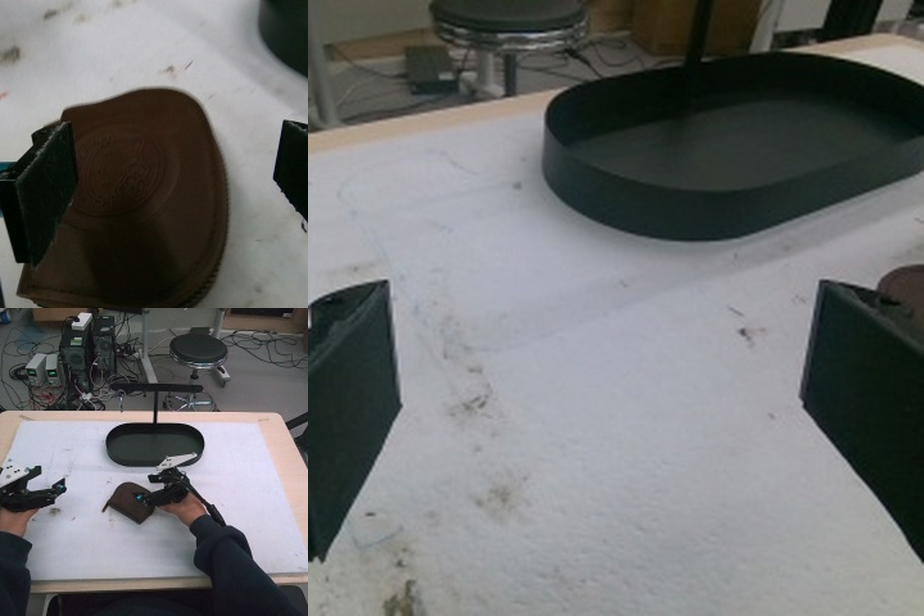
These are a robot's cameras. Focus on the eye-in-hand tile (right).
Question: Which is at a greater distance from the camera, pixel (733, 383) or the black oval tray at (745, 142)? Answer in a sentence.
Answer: Of pixel (733, 383) and the black oval tray at (745, 142), the camera is farther from the black oval tray at (745, 142).

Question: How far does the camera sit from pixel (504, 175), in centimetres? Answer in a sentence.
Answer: The distance between the lens and pixel (504, 175) is 32.3 centimetres.

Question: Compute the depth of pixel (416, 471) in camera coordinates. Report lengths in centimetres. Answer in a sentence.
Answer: The estimated depth of pixel (416, 471) from the camera is 17.1 centimetres.

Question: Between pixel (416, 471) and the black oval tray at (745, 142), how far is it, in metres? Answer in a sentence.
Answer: distance from the black oval tray at (745, 142) to pixel (416, 471) is roughly 0.314 metres

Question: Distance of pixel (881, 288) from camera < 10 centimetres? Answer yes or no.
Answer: No.

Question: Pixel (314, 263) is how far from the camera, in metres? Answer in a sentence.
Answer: Pixel (314, 263) has a depth from the camera of 0.242 metres.

